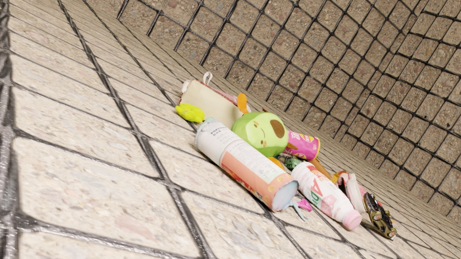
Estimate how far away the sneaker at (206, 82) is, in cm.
126.4
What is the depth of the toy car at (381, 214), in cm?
109.4
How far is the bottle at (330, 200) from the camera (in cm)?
100.4
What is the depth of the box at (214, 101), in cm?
118.0
